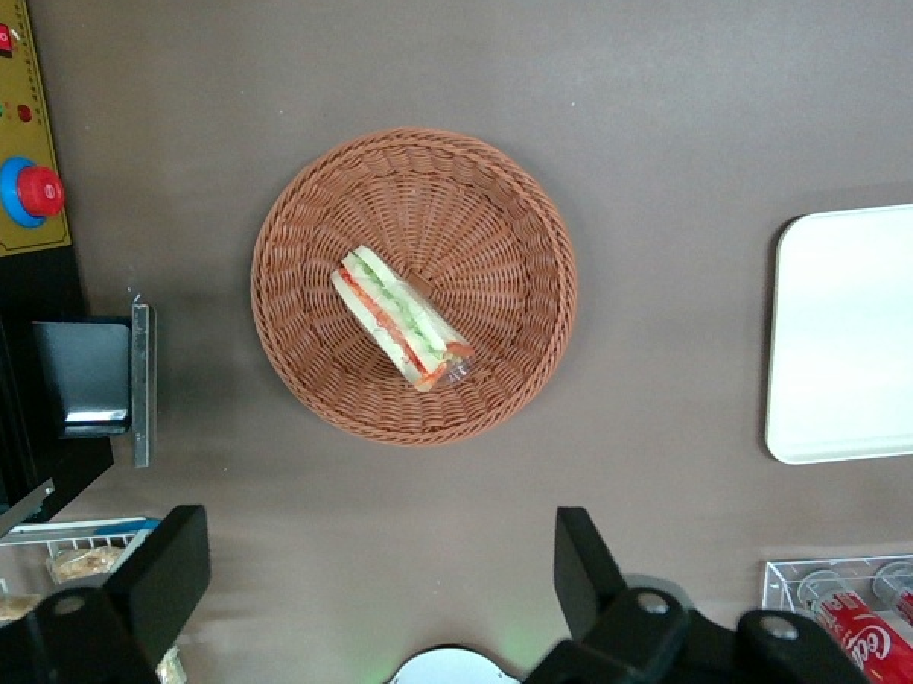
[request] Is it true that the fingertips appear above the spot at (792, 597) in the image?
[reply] Yes.
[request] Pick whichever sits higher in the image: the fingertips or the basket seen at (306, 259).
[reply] In the image, the basket seen at (306, 259) appears higher than the fingertips.
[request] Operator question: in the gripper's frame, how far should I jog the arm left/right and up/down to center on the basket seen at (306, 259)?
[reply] Go 4.1 inches left and 1.9 inches up.
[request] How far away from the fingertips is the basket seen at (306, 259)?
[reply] About 17.0 inches straight-line.
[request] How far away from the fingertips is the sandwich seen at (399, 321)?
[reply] About 13.4 inches straight-line.
